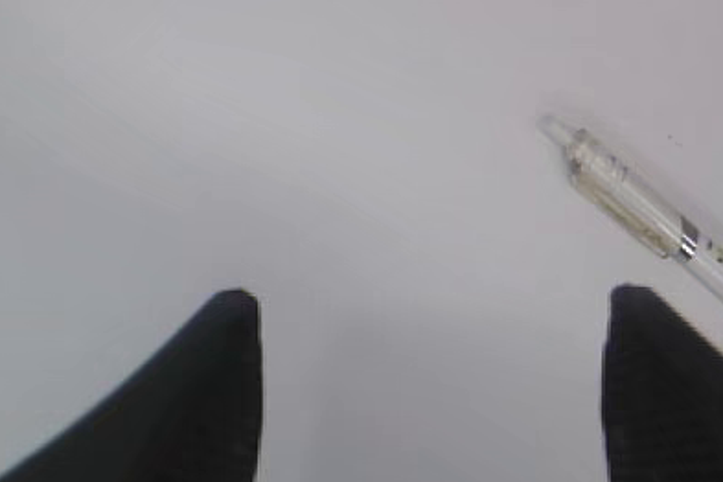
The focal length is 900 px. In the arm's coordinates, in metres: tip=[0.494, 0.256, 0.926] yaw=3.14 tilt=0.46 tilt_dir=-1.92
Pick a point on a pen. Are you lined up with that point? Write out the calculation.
Pen: at (598, 173)
Spot straight below the gripper: (339, 250)
Error right in the picture: about 0.081 m
Error up in the picture: about 0.024 m
Picture right, in the arm's axes = (cos(yaw), sin(yaw)) = (cos(3.14), sin(3.14)) = (-1.000, 0.002)
Picture up, in the arm's axes = (-sin(yaw), cos(yaw)) = (-0.002, -1.000)
Move = error right * picture right + error up * picture up = 0.081 * (-1.000, 0.002) + 0.024 * (-0.002, -1.000) = (-0.081, -0.024) m
Goal = tip + move = (0.494, 0.256) + (-0.081, -0.024) = (0.413, 0.232) m
Length of the move = sqrt((-0.081)^2 + (-0.024)^2) = 0.084 m
Lined up (within 0.02 m)? 0.084 >= 0.02, so no
